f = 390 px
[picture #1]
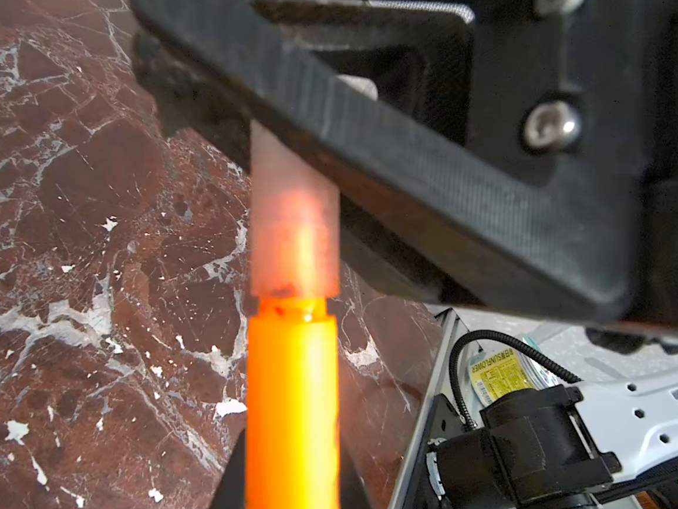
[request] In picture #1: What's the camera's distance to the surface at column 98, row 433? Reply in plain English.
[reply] It's about 8.5 inches away.
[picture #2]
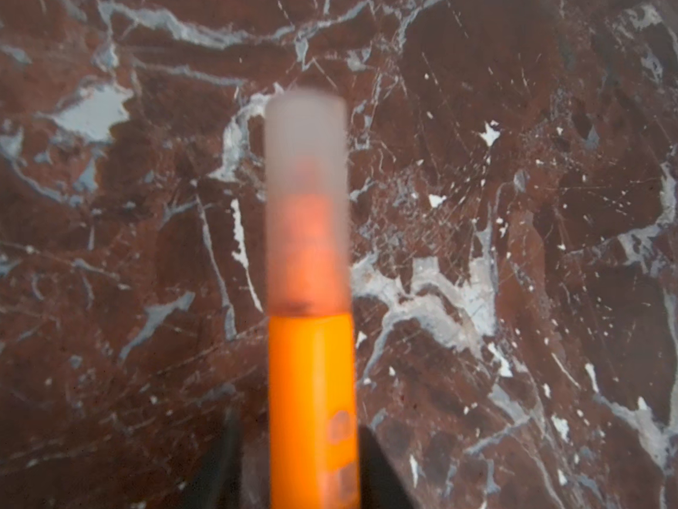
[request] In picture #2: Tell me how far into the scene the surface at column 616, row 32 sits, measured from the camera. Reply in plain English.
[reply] It's about 10.7 inches away.
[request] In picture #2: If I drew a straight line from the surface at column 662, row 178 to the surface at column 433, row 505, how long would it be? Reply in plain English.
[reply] Just about 8.8 inches.
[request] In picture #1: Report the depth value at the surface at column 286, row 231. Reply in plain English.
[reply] That's 2.4 inches.
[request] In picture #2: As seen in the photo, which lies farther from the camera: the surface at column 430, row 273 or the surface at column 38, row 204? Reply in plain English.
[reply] The surface at column 430, row 273 is further.
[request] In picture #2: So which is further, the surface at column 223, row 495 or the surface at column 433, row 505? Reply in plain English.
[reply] The surface at column 433, row 505 is farther.
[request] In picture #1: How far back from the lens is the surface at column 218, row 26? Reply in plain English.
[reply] 2.0 inches, roughly.
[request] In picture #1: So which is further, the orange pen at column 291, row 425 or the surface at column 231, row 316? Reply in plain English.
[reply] The surface at column 231, row 316 is farther.
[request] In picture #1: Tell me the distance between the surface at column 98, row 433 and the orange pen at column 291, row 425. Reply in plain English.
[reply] About 8.5 inches.
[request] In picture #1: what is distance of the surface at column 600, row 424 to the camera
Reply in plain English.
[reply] It's 13.4 inches away.
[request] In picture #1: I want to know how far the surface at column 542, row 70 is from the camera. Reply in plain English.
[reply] Approximately 2.6 inches.
